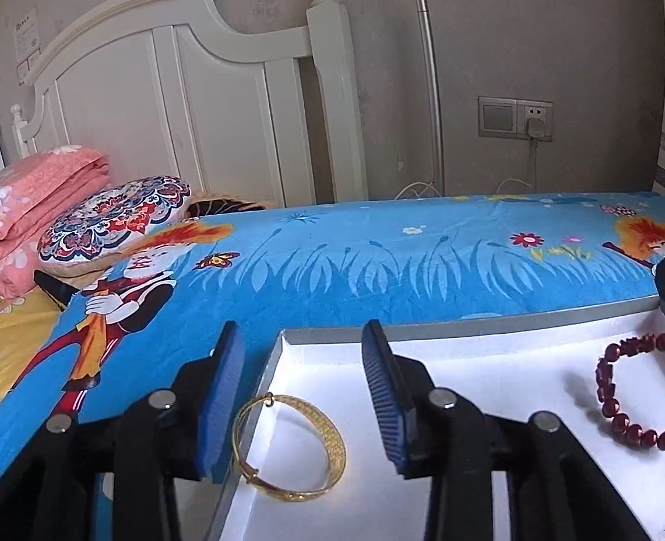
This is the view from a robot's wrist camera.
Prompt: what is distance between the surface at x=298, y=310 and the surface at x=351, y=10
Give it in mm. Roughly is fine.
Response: 675 mm

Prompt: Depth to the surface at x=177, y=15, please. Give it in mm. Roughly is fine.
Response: 667 mm

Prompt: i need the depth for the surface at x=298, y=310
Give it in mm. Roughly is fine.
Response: 288 mm

